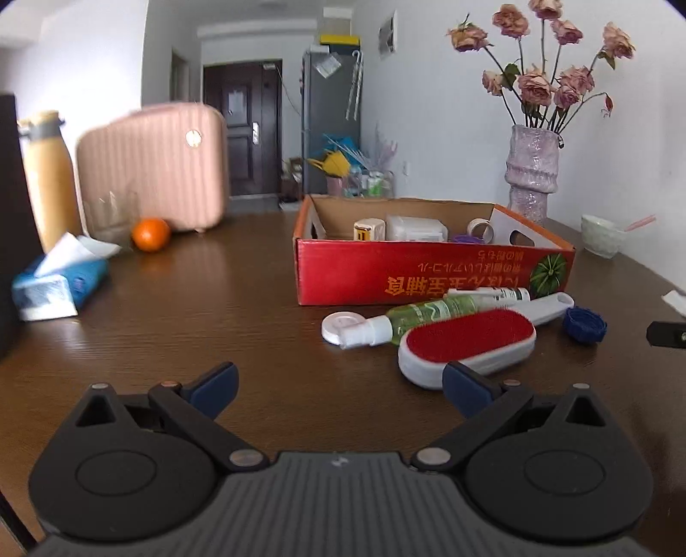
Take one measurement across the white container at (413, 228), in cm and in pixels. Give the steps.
Physical size ≈ 9.2 cm
Edge pixels: (386, 228), (447, 229)
Size in the image = √((447 − 386)² + (229 − 228)²) = 61 px
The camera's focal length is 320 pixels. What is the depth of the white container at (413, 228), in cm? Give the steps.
Distance = focal length × physical size ÷ size in the image = 320 × 9.2 ÷ 61 = 48.3 cm
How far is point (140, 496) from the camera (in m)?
0.04
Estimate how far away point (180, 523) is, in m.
0.04
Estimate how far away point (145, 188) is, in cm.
48.1
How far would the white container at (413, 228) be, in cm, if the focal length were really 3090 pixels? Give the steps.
Distance = focal length × physical size ÷ size in the image = 3090 × 9.2 ÷ 61 = 466.0 cm
